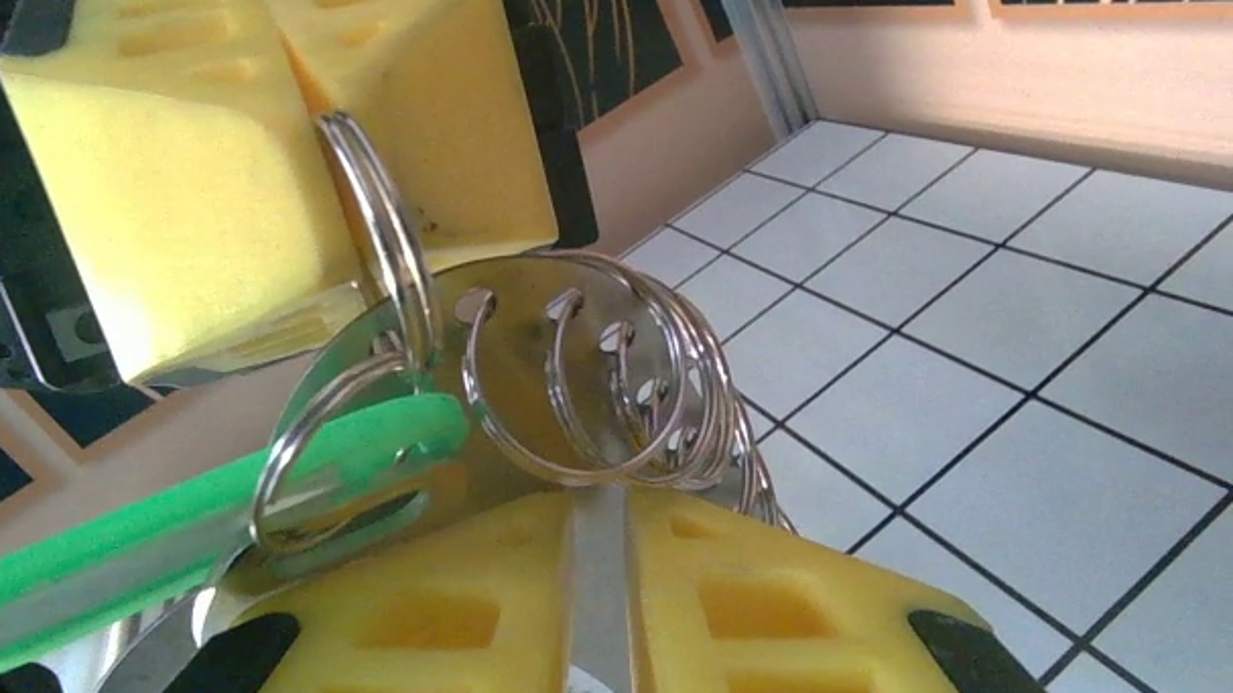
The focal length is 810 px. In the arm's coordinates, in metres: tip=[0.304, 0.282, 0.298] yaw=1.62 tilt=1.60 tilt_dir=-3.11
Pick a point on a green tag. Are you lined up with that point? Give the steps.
Green tag: at (179, 533)
Going straight down, the gripper lands at: (600, 532)
Gap right in the image ≈ -0.030 m
Gap up in the image ≈ -0.015 m
Image right, in the arm's axes = (cos(yaw), sin(yaw)) = (cos(1.62), sin(1.62)) = (-0.049, 0.999)
Image up, in the arm's axes = (-sin(yaw), cos(yaw)) = (-0.999, -0.049)
Move = gap right × image right + gap up × image up = -0.030 × (-0.049, 0.999) + (-0.015) × (-0.999, -0.049) = (0.016, -0.029) m
New position = tip + move = (0.304, 0.282) + (0.016, -0.029) = (0.320, 0.253) m
Length of the move = √(0.016² + (-0.029)²) = 0.033 m
Lined up (within 0.02 m)? 0.033 ≥ 0.02, so no
